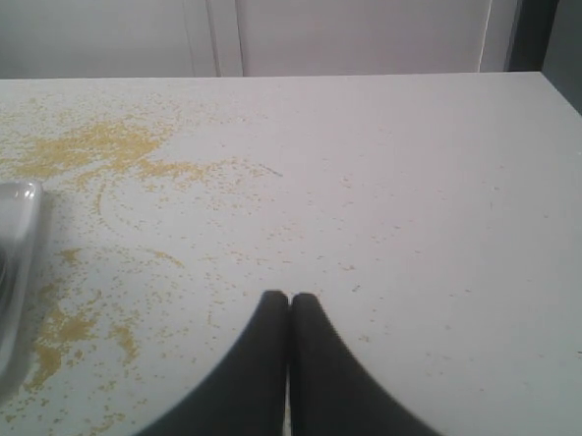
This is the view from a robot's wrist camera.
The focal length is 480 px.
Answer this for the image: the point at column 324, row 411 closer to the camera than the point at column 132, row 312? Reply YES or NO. YES
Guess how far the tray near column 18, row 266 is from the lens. About 15.6 inches.
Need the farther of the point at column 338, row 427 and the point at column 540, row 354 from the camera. It would be the point at column 540, row 354.
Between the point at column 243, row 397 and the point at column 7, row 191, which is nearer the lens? The point at column 243, row 397 is the nearer one.
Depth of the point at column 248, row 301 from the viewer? About 14.4 inches from the camera.
